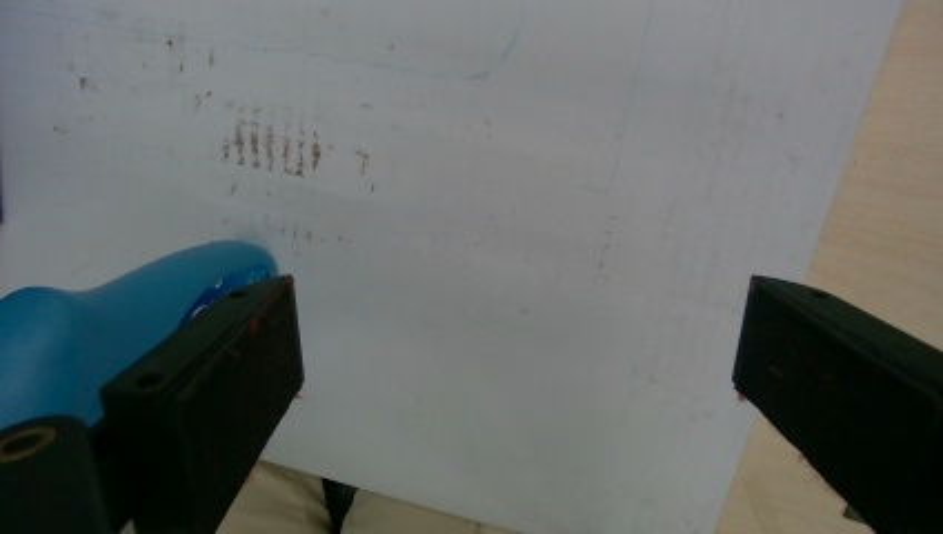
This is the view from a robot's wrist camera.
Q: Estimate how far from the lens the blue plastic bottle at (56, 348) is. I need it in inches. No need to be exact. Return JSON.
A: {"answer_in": 8}
